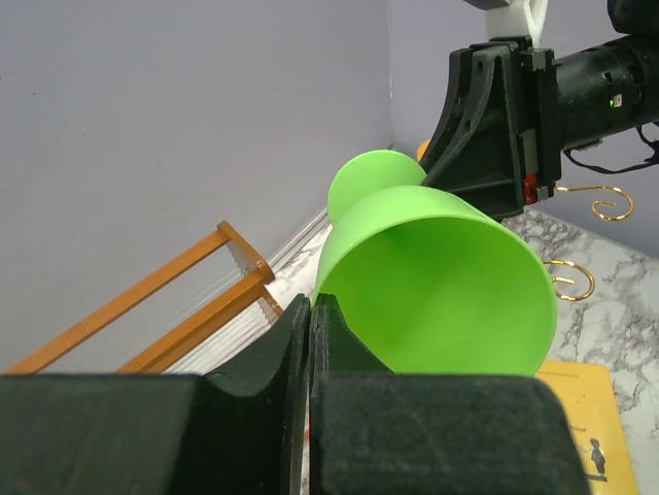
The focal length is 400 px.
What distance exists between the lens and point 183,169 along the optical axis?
1.958ft

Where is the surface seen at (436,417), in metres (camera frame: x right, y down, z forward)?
(0.008, 0.013, 0.032)

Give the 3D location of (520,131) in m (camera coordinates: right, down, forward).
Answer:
(0.111, -0.072, 0.238)

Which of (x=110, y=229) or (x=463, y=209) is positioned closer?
(x=463, y=209)

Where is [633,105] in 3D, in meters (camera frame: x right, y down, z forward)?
(0.179, -0.088, 0.238)

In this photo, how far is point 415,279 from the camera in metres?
0.19

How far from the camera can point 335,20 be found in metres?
0.69

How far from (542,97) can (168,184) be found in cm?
51.0

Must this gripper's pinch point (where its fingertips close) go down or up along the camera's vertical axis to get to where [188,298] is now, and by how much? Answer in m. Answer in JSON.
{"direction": "down", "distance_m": 0.061}

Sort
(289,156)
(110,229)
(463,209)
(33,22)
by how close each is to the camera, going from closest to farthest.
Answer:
1. (463,209)
2. (33,22)
3. (110,229)
4. (289,156)

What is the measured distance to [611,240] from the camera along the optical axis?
2.502 ft

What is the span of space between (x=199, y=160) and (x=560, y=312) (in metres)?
0.64

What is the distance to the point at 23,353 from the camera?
1.754 ft

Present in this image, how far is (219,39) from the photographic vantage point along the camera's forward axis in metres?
0.55

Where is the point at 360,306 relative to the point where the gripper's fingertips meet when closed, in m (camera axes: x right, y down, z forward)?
(0.020, 0.007, 0.041)

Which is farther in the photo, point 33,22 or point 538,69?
point 33,22

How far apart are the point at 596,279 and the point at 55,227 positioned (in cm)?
84.2

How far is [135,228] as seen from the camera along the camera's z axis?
1.900 feet

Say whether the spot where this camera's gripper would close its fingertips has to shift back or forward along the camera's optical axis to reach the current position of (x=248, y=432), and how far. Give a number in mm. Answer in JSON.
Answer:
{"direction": "back", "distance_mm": 101}

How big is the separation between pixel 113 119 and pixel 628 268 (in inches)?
33.38

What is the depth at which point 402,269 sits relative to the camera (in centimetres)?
19.6

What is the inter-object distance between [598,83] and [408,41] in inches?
25.77

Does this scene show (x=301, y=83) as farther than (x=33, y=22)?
Yes

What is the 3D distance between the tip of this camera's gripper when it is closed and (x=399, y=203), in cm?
4.7

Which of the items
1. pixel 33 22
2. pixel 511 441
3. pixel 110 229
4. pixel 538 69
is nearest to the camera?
pixel 511 441

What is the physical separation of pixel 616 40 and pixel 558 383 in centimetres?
50.8

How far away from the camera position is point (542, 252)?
75.9 centimetres
